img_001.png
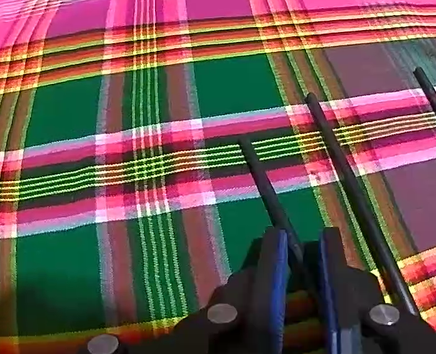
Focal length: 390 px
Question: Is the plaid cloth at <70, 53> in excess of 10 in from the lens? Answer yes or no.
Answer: No.

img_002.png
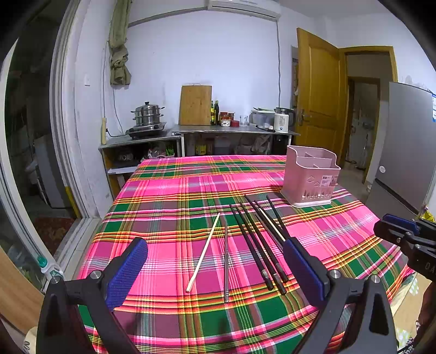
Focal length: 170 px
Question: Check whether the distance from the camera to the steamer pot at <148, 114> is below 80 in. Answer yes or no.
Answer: Yes.

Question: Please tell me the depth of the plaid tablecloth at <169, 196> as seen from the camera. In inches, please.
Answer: The z-distance from the camera to the plaid tablecloth at <169, 196> is 17.2 in.

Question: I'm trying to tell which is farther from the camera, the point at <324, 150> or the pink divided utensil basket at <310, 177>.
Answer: Of the pair the point at <324, 150> and the pink divided utensil basket at <310, 177>, the one farther out is the point at <324, 150>.

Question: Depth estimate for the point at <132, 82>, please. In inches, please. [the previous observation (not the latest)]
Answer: The camera sees the point at <132, 82> at a depth of 6.7 in.

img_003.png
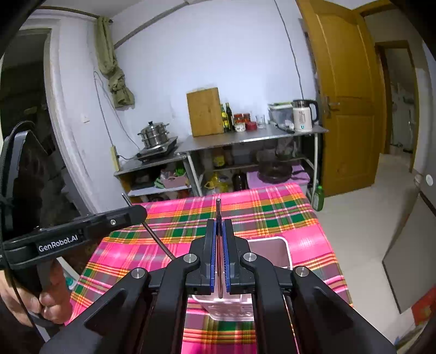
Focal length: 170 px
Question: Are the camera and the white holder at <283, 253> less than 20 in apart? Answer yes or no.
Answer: Yes.

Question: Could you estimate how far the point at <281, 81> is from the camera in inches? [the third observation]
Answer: By my estimate, the point at <281, 81> is 51.0 in from the camera.

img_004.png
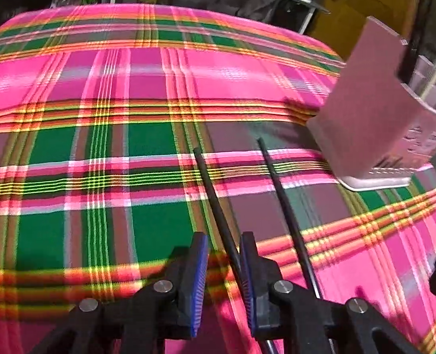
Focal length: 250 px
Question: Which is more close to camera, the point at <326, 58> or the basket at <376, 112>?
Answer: The point at <326, 58> and the basket at <376, 112> differ in depth, and the closer of them is the basket at <376, 112>.

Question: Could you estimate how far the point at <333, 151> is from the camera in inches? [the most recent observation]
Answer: The range from the camera to the point at <333, 151> is 8.8 in.

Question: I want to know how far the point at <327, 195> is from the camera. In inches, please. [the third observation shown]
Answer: The point at <327, 195> lies at roughly 56.0 in from the camera.

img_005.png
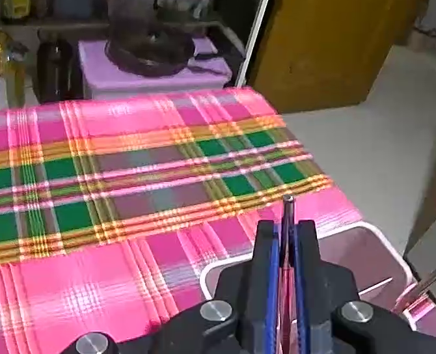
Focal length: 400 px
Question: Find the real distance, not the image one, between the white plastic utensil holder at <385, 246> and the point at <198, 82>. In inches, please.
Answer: As the crow flies, the white plastic utensil holder at <385, 246> to the point at <198, 82> is 46.3 in.

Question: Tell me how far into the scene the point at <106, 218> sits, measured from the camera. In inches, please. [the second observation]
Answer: The z-distance from the camera to the point at <106, 218> is 13.5 in.

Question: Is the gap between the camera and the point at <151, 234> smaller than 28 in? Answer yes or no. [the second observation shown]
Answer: Yes.

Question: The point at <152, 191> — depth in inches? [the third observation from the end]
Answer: The point at <152, 191> has a depth from the camera of 56.9 in.

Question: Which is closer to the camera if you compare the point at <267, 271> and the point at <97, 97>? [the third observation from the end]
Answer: Between the point at <267, 271> and the point at <97, 97>, the one that comes first in depth is the point at <267, 271>.

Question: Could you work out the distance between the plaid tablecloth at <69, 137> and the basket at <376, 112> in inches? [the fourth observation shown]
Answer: The actual distance between the plaid tablecloth at <69, 137> and the basket at <376, 112> is close to 9.8 in.

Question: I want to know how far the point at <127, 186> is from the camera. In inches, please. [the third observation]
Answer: Along the camera's viewing axis, the point at <127, 186> is 58.8 in out.

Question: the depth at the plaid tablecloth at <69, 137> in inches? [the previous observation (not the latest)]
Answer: The distance from the camera to the plaid tablecloth at <69, 137> is 6.4 in.

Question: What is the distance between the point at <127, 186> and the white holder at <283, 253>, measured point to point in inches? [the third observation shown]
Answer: A straight line from the point at <127, 186> to the white holder at <283, 253> would be 63.1 in long.

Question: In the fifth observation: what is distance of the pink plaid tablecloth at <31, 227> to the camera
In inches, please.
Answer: The pink plaid tablecloth at <31, 227> has a depth from the camera of 15.4 in.

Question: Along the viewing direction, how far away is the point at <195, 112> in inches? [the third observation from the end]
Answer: Measured from the camera, the point at <195, 112> is 59.0 in away.

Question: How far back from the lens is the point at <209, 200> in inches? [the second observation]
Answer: The point at <209, 200> lies at roughly 16.9 in from the camera.

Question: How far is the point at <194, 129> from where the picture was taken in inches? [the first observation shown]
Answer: Measured from the camera, the point at <194, 129> is 6.1 in away.

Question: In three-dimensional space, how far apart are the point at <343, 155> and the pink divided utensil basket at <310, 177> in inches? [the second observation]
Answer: The Euclidean distance from the point at <343, 155> to the pink divided utensil basket at <310, 177> measures 134.3 in.

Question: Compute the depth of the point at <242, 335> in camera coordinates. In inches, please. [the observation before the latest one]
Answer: Looking through the camera, the point at <242, 335> is about 4.6 in away.

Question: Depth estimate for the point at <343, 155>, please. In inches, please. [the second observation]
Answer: The point at <343, 155> is at a depth of 105.7 in.

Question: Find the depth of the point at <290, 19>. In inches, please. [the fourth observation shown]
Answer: Looking through the camera, the point at <290, 19> is about 50.6 in away.

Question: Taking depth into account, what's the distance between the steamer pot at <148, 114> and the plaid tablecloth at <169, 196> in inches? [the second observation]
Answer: A string stretched from the steamer pot at <148, 114> to the plaid tablecloth at <169, 196> would measure 46.6 in.

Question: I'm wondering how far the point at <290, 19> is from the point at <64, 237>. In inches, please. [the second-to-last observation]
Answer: The real-world distance between the point at <64, 237> and the point at <290, 19> is approximately 65.4 in.

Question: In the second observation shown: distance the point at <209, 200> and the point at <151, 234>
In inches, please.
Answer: A string stretched from the point at <209, 200> to the point at <151, 234> would measure 6.8 in.

